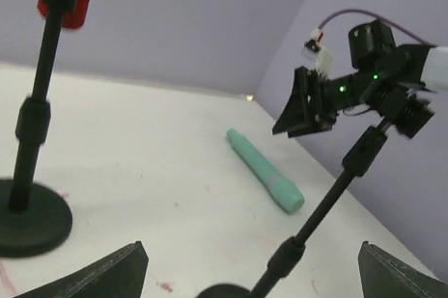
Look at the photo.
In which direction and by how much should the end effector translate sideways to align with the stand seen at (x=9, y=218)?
For the fingers to line up with the stand seen at (x=9, y=218), the hand should shift 25.9 centimeters left.
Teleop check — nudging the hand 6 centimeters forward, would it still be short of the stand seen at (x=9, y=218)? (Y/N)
Y
